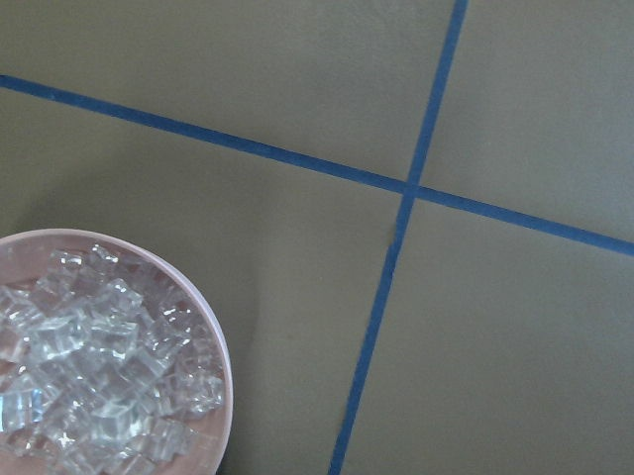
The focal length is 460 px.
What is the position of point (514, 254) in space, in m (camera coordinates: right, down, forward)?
(0.157, 0.015, 0.368)

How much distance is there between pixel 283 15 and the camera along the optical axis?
356 millimetres

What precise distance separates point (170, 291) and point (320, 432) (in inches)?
6.68

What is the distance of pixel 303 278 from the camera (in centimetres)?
36.6

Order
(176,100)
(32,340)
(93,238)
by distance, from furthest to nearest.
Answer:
(176,100)
(32,340)
(93,238)

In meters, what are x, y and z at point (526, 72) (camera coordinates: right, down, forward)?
(0.164, -0.129, 0.361)

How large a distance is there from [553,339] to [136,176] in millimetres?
359

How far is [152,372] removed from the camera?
31.2 centimetres

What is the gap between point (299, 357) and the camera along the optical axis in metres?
0.37

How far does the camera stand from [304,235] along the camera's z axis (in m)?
0.36

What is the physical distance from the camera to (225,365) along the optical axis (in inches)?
10.75

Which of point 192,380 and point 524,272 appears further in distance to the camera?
point 524,272

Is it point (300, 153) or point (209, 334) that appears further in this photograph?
point (300, 153)

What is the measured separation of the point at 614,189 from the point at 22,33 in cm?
48.4

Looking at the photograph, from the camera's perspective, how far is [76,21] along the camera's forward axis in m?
0.35

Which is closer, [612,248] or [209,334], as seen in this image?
[209,334]

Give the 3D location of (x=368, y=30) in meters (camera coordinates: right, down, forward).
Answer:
(0.039, -0.161, 0.358)

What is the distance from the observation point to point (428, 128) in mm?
362

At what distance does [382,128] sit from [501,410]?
24.8cm

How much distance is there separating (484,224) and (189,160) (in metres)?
0.24

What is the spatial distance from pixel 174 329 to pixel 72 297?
0.08 metres

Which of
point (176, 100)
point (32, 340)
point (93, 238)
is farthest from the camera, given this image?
point (176, 100)

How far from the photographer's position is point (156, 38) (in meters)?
0.36
